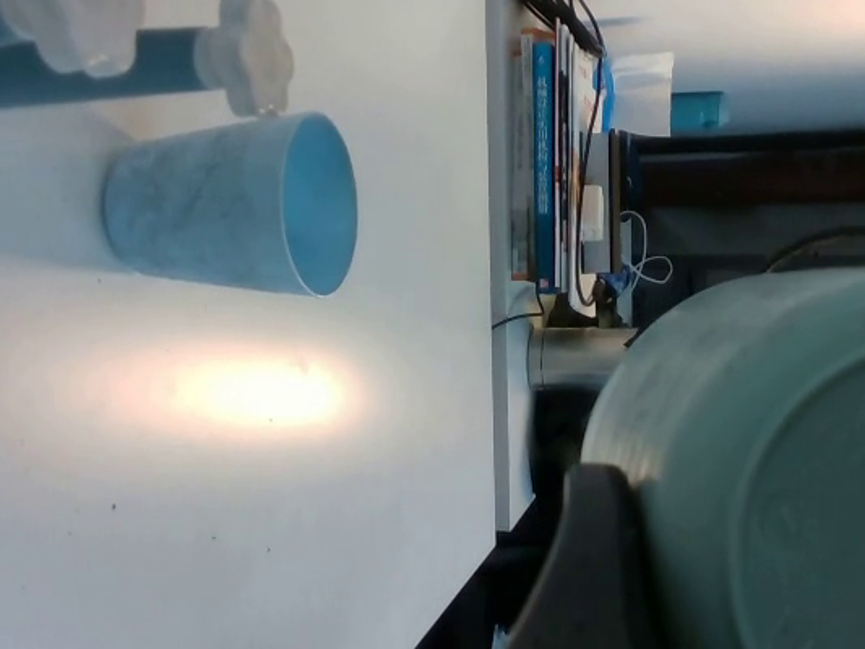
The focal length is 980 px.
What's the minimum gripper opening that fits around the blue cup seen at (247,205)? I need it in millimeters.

67 mm

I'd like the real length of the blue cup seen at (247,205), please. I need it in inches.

4.3 in

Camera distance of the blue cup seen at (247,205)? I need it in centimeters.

40.1 cm

